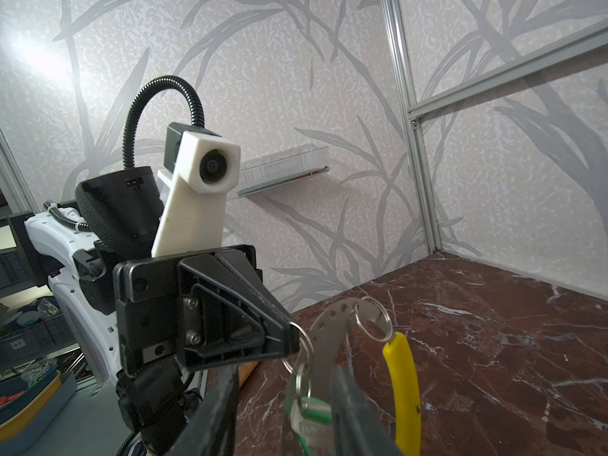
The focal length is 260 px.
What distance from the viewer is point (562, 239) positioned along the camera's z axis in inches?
21.50

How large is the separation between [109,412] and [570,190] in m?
0.999

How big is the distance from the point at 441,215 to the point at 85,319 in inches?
34.70

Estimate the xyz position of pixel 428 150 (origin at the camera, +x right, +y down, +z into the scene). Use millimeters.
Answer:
(356, -209, 783)

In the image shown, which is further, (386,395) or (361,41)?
(361,41)

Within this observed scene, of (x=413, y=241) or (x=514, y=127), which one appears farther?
(x=413, y=241)

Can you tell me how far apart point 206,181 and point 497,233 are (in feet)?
2.409

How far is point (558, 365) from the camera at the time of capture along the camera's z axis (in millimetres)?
387

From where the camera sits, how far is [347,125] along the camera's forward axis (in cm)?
75.8

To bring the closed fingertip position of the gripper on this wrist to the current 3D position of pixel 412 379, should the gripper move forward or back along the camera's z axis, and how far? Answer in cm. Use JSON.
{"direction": "forward", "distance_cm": 4.2}

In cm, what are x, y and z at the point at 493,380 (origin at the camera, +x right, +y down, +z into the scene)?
(26.5, 20.2, 38.8)

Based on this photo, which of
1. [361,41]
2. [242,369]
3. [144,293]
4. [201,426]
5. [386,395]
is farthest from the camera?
[361,41]

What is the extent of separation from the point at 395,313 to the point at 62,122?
0.879 meters

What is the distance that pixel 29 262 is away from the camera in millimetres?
328

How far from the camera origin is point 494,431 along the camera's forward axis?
32.7 centimetres

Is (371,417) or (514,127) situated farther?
(514,127)

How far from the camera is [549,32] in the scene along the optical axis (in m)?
0.470

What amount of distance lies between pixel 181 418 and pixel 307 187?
57.2cm

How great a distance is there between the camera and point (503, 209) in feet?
2.081

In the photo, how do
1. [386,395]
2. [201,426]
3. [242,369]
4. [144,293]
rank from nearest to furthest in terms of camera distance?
[201,426]
[144,293]
[386,395]
[242,369]

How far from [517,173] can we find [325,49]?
53.7cm

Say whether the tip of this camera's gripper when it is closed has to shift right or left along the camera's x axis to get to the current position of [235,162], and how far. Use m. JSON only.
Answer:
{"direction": "left", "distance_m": 0.034}

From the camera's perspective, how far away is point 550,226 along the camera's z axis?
56.0cm

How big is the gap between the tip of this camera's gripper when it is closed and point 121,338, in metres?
0.112

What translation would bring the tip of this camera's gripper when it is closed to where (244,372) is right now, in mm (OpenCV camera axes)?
(-112, 221, 412)

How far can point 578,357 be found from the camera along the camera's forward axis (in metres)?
0.391

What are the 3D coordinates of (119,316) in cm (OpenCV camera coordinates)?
(-10.9, 4.9, 14.1)
